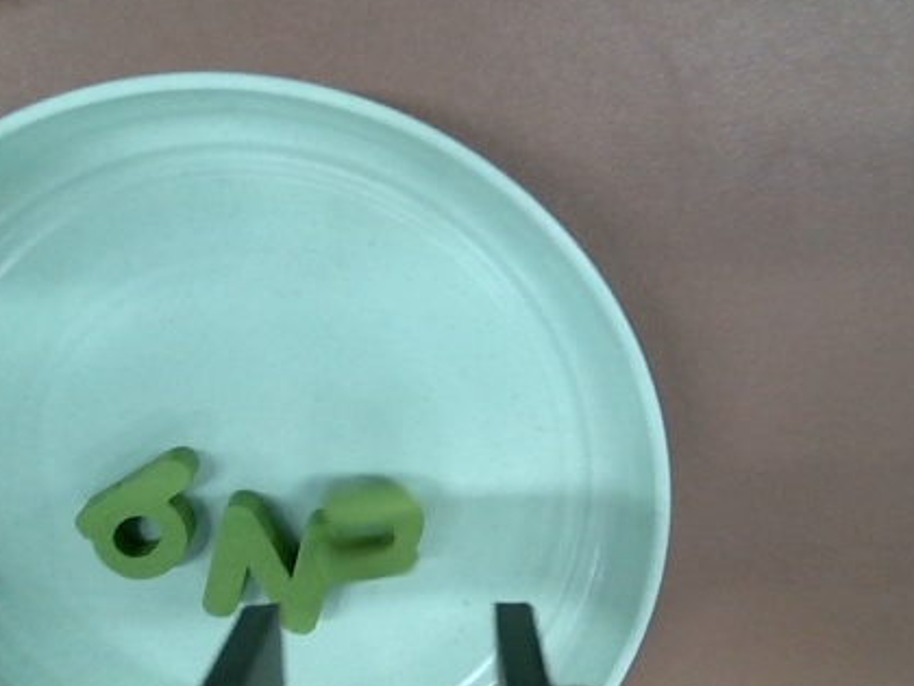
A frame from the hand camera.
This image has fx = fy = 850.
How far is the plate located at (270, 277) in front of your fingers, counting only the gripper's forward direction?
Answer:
Ignoring sideways offset, the plate located at (270, 277) is ahead of the fingertips along the tool axis by 47 mm.
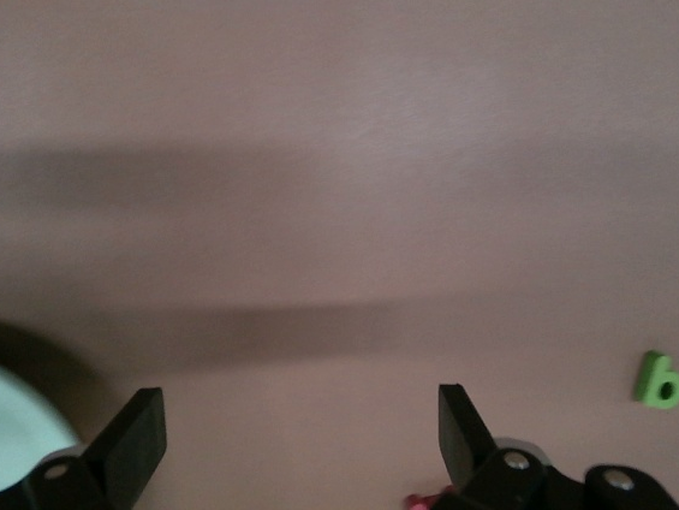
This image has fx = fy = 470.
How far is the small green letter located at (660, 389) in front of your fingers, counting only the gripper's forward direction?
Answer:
Ignoring sideways offset, the small green letter located at (660, 389) is ahead of the fingertips along the tool axis by 112 mm.
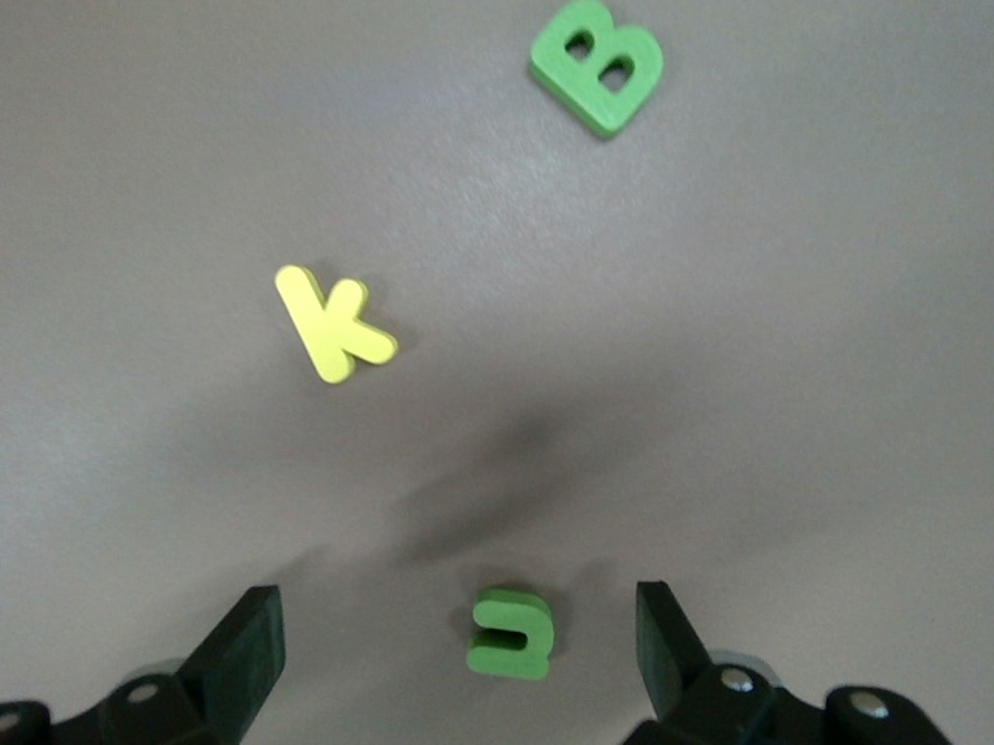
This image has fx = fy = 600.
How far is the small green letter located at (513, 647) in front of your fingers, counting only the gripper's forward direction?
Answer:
Ignoring sideways offset, the small green letter located at (513, 647) is ahead of the fingertips along the tool axis by 8 mm.
